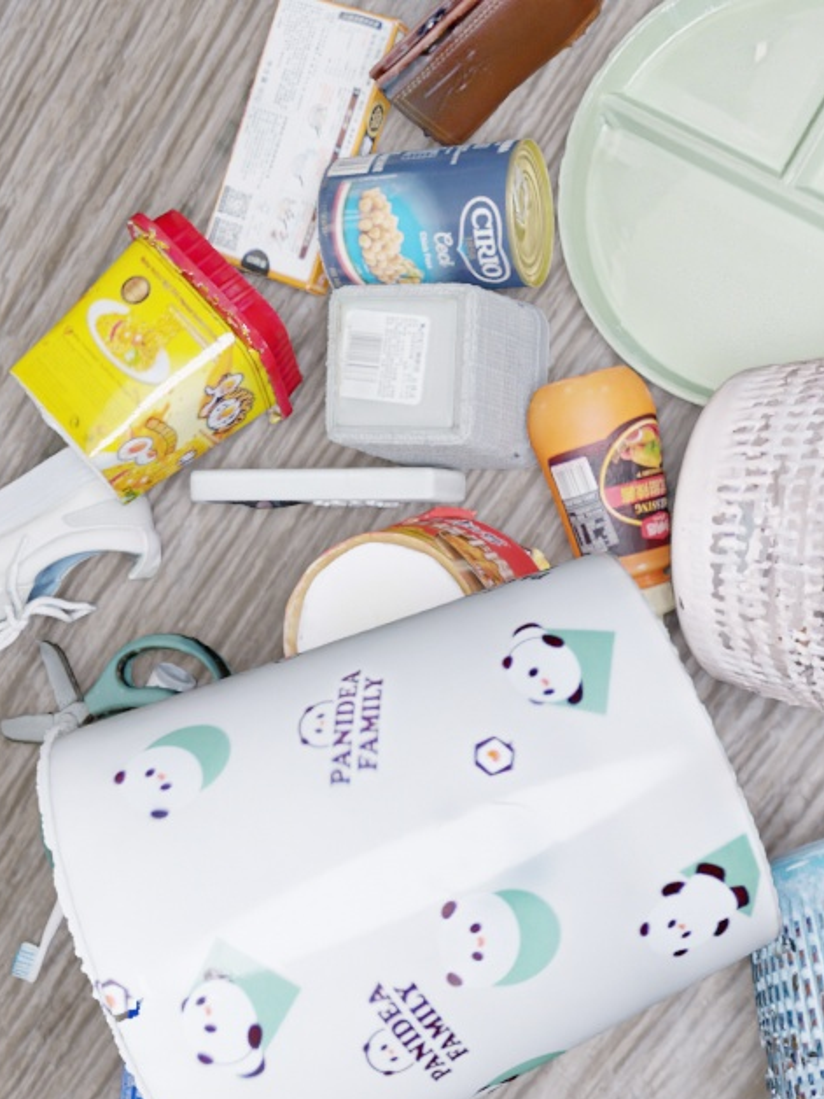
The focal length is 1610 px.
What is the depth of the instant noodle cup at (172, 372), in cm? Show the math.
Edge pixels: (127, 245), (290, 414)
True size parallel to the image plane: about 12.8 cm
Apparent size = sqrt((290 - 127)^2 + (414 - 245)^2) = 235 px
Distance = focal length * true size / apparent size = 1610 * 12.8 / 235 = 87.7 cm
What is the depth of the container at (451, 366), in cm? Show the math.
Edge pixels: (326, 376), (547, 376)
True size parallel to the image plane: about 11.5 cm
Apparent size = 547 - 326 = 221 px
Distance = focal length * true size / apparent size = 1610 * 11.5 / 221 = 83.8 cm
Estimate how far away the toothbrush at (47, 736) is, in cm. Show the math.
Edge pixels: (181, 667), (12, 977)
True size parallel to the image plane: about 21.2 cm
Apparent size = sqrt((181 - 12)^2 + (977 - 667)^2) = 353 px
Distance = focal length * true size / apparent size = 1610 * 21.2 / 353 = 96.7 cm
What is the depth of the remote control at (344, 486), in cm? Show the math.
Edge pixels: (190, 486), (466, 486)
True size parallel to the image plane: about 15.3 cm
Apparent size = 466 - 190 = 276 px
Distance = focal length * true size / apparent size = 1610 * 15.3 / 276 = 89.2 cm
